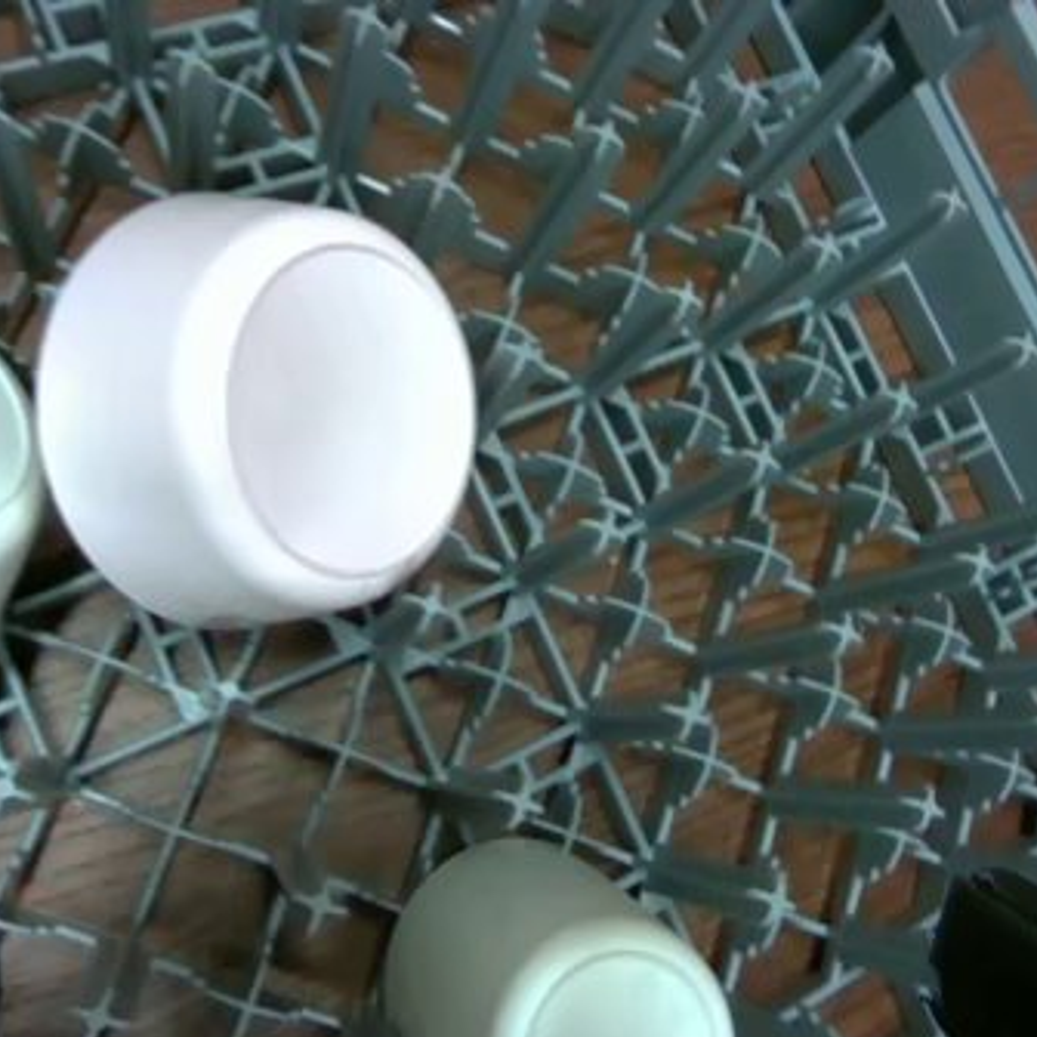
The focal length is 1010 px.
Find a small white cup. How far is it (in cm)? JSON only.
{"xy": [251, 368], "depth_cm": 22.5}
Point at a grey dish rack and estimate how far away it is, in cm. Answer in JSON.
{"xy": [807, 652], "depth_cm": 29.1}
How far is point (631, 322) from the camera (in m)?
0.315
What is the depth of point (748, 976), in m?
0.336
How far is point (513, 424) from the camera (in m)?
0.355
